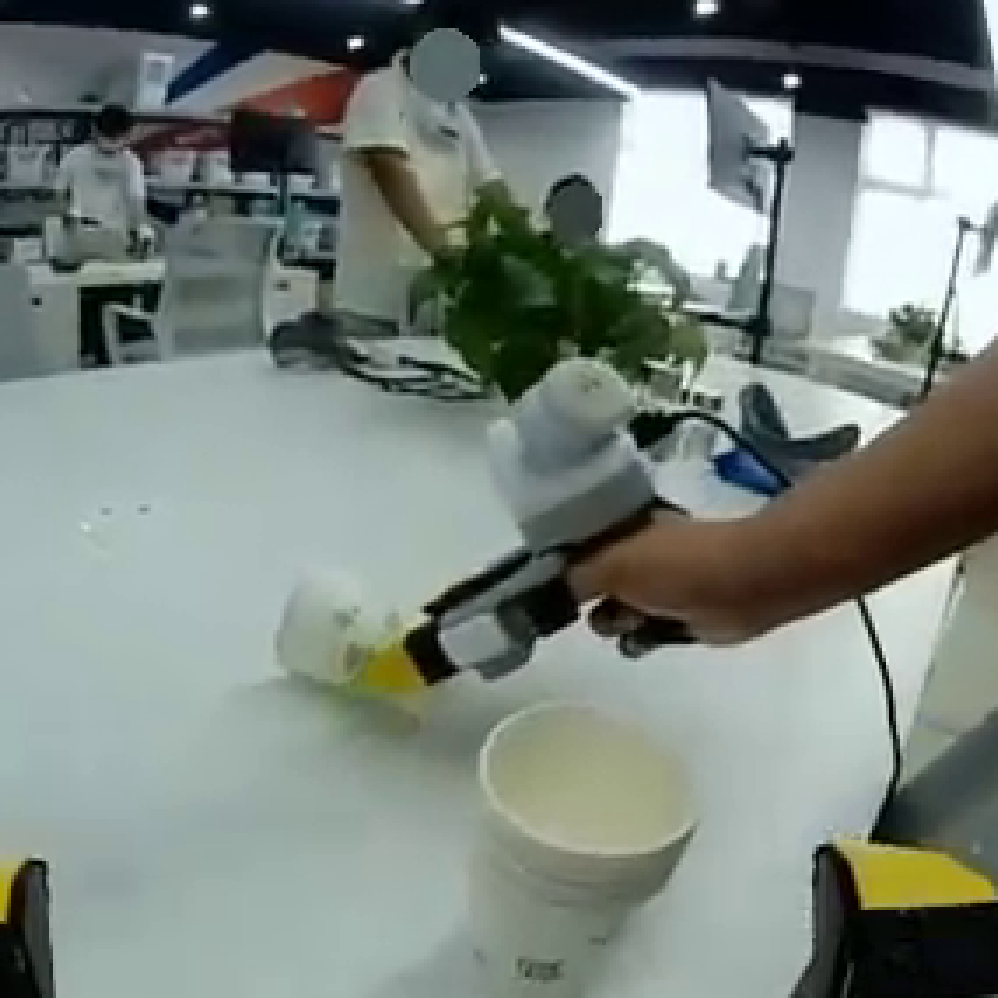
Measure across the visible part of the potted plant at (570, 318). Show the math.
Real size ≈ 37.6 cm
Edge pixels: (427, 270), (699, 362)
Apparent size = √((699 − 427)² + (362 − 270)²) = 287 px
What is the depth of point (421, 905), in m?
0.29
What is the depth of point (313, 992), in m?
0.24
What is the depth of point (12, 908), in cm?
7.8
